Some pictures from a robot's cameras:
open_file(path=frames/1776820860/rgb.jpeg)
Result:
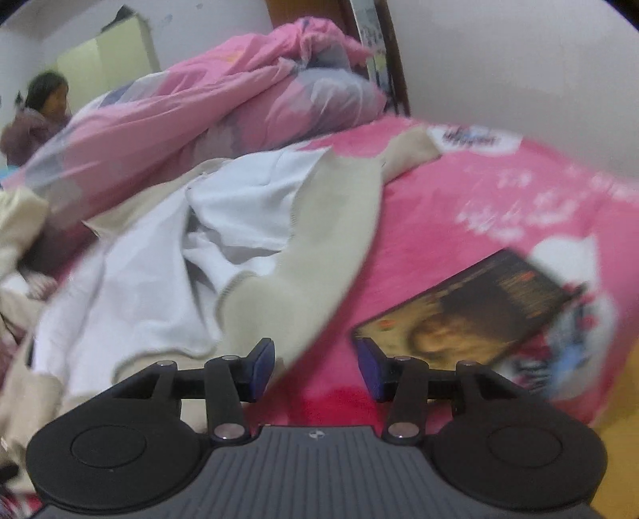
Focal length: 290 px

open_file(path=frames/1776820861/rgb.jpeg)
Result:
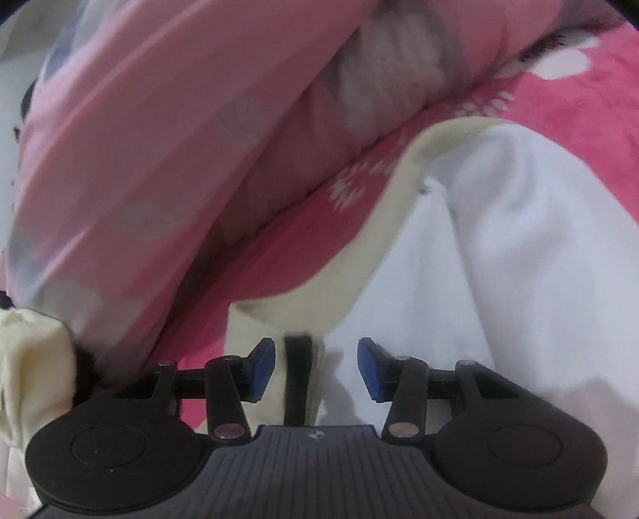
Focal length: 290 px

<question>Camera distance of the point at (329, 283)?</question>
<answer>0.164 m</answer>
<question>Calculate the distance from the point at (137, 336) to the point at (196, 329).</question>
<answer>0.079 m</answer>
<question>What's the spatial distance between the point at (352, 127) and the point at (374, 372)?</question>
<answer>0.206 m</answer>
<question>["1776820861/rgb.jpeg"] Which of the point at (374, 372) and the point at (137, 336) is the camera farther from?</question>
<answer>The point at (137, 336)</answer>
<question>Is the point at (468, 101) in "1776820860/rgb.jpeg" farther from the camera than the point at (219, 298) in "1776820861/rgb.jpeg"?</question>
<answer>Yes</answer>
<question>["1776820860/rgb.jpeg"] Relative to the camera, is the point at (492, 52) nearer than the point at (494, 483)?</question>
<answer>No</answer>
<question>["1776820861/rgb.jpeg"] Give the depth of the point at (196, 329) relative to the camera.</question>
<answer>0.302 m</answer>
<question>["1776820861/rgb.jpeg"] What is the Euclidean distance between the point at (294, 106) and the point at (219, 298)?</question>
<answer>0.202 m</answer>
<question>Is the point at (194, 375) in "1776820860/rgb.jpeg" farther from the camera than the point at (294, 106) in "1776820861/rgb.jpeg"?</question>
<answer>No</answer>
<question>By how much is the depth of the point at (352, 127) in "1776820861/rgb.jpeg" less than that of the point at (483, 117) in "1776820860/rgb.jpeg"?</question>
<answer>0.910 m</answer>
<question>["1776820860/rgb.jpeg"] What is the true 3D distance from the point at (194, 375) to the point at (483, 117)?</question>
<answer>1.565 m</answer>
